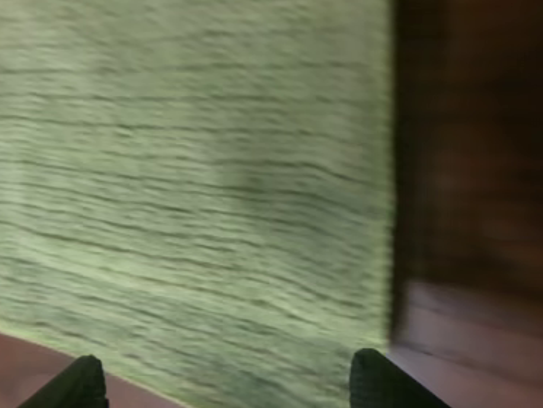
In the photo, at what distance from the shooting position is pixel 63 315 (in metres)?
0.159

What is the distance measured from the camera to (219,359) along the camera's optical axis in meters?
0.134

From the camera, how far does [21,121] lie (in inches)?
5.84

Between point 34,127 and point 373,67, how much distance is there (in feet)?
0.352

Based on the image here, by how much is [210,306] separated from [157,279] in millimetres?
19

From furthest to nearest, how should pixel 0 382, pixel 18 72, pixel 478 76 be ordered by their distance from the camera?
pixel 0 382, pixel 18 72, pixel 478 76

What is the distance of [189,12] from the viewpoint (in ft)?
0.384

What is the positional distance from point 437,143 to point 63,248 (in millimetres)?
119

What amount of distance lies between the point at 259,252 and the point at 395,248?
33mm

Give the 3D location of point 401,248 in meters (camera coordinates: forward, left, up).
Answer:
(0.113, -0.029, -0.010)

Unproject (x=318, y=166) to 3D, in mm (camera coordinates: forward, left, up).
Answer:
(111, -10, 8)

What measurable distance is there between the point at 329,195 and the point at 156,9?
0.214 feet

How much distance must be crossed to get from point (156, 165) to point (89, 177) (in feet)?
0.088

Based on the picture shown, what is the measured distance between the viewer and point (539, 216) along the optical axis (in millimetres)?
101

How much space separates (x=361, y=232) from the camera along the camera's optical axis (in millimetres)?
110

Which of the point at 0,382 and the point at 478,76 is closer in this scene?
the point at 478,76

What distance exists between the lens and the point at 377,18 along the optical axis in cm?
10.2

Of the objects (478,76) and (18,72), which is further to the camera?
(18,72)

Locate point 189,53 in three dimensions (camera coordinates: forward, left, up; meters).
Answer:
(0.119, 0.021, 0.038)

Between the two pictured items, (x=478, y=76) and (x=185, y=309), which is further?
(x=185, y=309)

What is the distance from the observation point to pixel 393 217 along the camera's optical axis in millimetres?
111

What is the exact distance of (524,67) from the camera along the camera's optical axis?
0.096 metres

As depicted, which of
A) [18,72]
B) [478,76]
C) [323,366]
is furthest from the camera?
[18,72]
